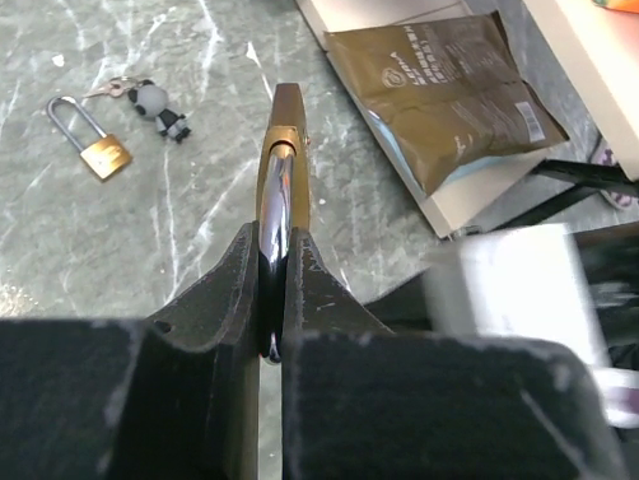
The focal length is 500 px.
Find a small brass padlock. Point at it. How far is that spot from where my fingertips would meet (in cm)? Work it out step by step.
Where the fingertips would meet: pixel (281, 237), depth ≈ 14.9 cm
Small brass padlock: pixel (106, 155), depth ≈ 38.3 cm
Ahead = object depth − fingertip depth = 38.3 − 14.9 = 23.4 cm
Right of the fingertips ≈ -14.4 cm
Down from the fingertips ≈ -3.4 cm
Straight-line distance = √(ahead² + right² + down²) = √(23.4² + (-14.4)² + (-3.4)²) = 27.7 cm
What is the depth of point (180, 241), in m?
0.401
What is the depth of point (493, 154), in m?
0.542
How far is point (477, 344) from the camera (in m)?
0.034
